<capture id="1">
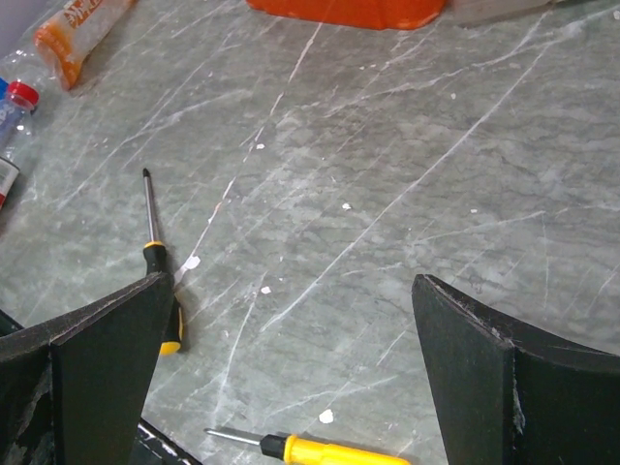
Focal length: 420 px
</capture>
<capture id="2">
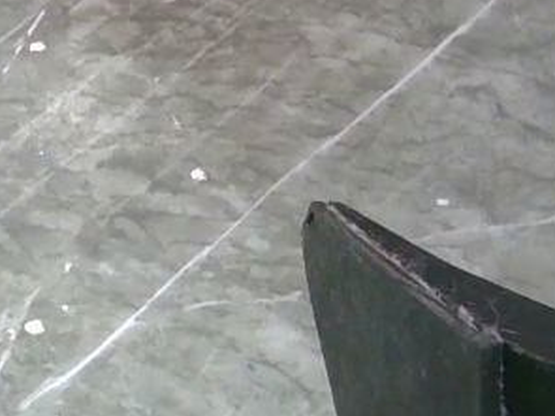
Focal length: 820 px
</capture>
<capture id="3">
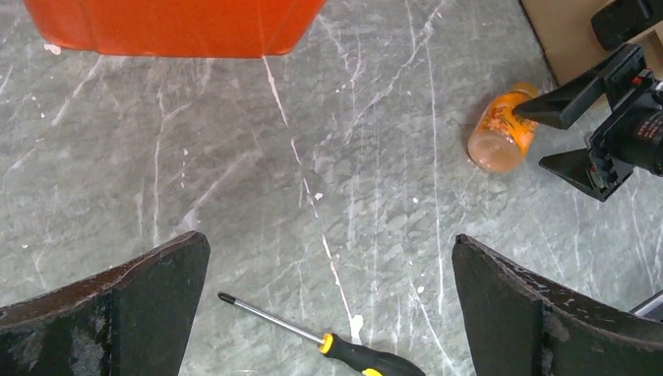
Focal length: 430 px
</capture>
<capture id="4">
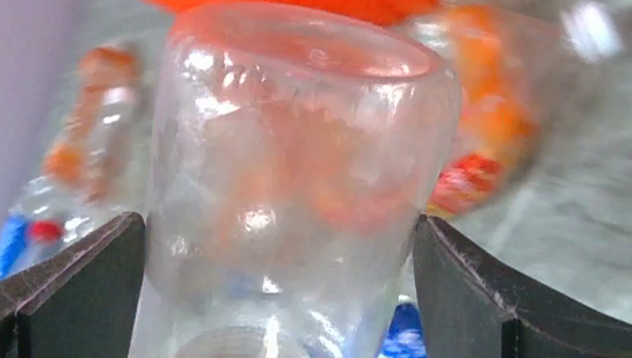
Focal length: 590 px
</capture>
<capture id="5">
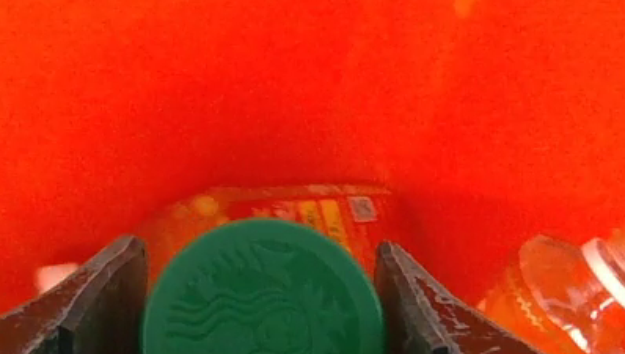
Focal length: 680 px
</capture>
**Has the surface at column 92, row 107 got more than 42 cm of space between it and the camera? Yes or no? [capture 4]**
Yes.

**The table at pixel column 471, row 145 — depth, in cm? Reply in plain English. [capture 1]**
From the look of it, the table at pixel column 471, row 145 is 33.2 cm from the camera.

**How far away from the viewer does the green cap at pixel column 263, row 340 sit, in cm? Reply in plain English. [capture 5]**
Measured from the camera, the green cap at pixel column 263, row 340 is 11.4 cm away.

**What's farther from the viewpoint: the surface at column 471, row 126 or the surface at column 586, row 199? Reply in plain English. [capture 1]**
When the surface at column 471, row 126 and the surface at column 586, row 199 are compared by camera distance, the farther is the surface at column 471, row 126.

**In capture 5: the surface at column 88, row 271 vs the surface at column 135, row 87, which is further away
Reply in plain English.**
Checking the surface at column 88, row 271 against the surface at column 135, row 87, the farther from the camera turns out to be the surface at column 135, row 87.

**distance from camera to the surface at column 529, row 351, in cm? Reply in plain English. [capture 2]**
The surface at column 529, row 351 appears at a camera distance of 8.6 cm.

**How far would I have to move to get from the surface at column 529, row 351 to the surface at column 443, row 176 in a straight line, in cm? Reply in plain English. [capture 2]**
The Euclidean distance from the surface at column 529, row 351 to the surface at column 443, row 176 measures 26.5 cm.

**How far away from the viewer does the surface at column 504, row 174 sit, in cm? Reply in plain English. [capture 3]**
Seen from the camera, the surface at column 504, row 174 lies at a depth of 52.2 cm.

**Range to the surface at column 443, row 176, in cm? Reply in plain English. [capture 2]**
The estimated depth of the surface at column 443, row 176 from the camera is 34.7 cm.

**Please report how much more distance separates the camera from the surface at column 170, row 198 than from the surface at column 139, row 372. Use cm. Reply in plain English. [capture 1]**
The depth of the surface at column 170, row 198 exceeds that of the surface at column 139, row 372 by 29.0 cm.

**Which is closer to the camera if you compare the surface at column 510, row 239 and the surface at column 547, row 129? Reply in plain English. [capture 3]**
Looking at the surface at column 510, row 239 and the surface at column 547, row 129, the camera sits closer to the surface at column 510, row 239.

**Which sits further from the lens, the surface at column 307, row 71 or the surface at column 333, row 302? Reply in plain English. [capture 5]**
Between the surface at column 333, row 302 and the surface at column 307, row 71, the greater distance from the camera belongs to the surface at column 307, row 71.

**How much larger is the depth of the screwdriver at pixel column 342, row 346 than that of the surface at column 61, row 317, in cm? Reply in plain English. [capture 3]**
The extra depth of the screwdriver at pixel column 342, row 346 over the surface at column 61, row 317 is 29.0 cm.

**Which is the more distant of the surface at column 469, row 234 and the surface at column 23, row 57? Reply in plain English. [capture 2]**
Between the surface at column 469, row 234 and the surface at column 23, row 57, the object deeper in the scene is the surface at column 23, row 57.

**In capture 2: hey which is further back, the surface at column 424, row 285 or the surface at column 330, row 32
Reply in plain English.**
Given the surface at column 424, row 285 and the surface at column 330, row 32, the farther one from the lens is the surface at column 330, row 32.

